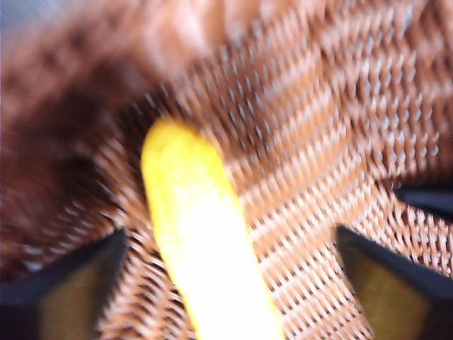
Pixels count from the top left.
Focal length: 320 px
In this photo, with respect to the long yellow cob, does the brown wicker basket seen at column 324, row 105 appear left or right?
Right
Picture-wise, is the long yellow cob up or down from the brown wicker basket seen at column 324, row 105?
Down
